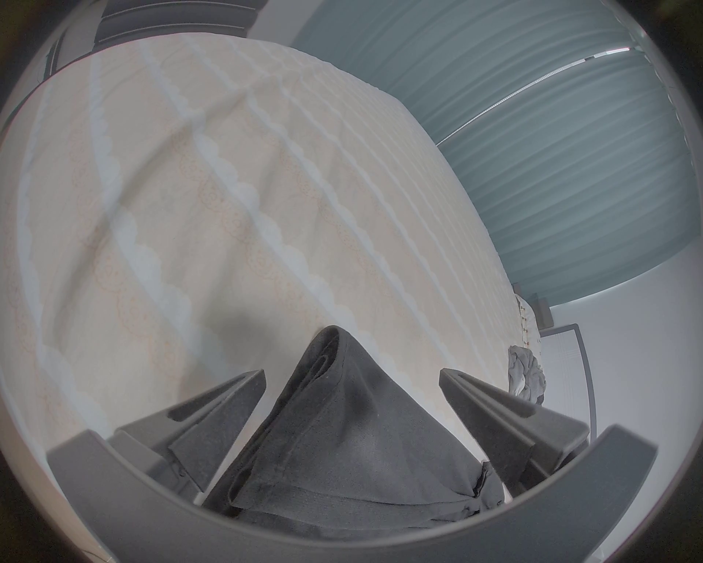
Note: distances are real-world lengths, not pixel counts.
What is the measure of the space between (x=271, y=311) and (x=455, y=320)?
10.45 inches

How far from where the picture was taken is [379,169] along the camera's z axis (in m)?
0.252

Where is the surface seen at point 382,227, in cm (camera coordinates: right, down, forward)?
(3.7, -6.1, 20.8)

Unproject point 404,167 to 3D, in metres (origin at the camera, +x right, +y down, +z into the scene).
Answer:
(0.105, -0.220, 0.325)

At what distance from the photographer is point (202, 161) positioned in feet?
0.322

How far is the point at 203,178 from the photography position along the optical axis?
9.7 centimetres

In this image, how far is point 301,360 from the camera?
111 mm

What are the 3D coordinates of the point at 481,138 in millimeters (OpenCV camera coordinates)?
(907, -985, 941)

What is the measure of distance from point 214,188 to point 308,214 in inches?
2.88

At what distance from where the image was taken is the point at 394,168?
28.9 centimetres

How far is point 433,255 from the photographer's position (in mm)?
274

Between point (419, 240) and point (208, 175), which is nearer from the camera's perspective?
point (208, 175)

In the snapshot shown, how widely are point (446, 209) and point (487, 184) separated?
114.8 cm

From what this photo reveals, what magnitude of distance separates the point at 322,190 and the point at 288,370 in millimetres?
151

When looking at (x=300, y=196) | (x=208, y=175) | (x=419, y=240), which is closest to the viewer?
(x=208, y=175)

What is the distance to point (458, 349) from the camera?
25.0cm

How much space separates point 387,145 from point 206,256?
1.218ft

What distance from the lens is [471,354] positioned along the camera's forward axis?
0.278 metres

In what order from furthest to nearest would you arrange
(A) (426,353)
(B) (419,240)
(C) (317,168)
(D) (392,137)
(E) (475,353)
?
(D) (392,137), (E) (475,353), (B) (419,240), (A) (426,353), (C) (317,168)

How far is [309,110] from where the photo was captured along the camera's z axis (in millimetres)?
197

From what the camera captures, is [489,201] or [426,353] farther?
[489,201]

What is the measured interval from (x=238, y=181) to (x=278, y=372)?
13.1cm

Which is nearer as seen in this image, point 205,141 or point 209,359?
point 209,359
